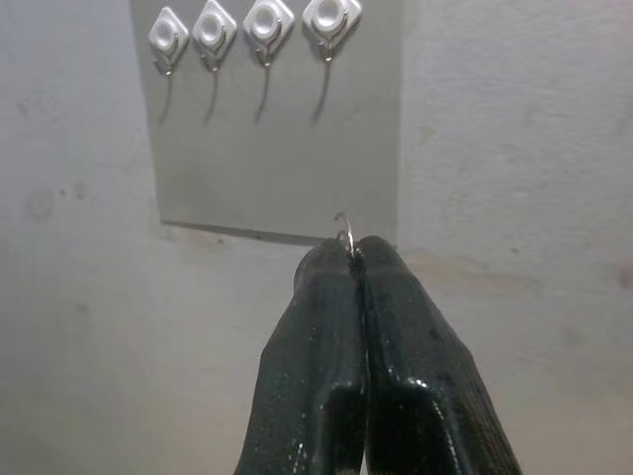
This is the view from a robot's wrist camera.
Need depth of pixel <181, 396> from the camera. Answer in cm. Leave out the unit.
55.7
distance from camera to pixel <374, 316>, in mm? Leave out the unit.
67
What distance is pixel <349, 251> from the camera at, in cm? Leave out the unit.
9.1
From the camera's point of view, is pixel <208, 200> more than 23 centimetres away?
Yep
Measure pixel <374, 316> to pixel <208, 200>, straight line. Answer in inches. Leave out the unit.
15.8
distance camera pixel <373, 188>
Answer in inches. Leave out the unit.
14.0
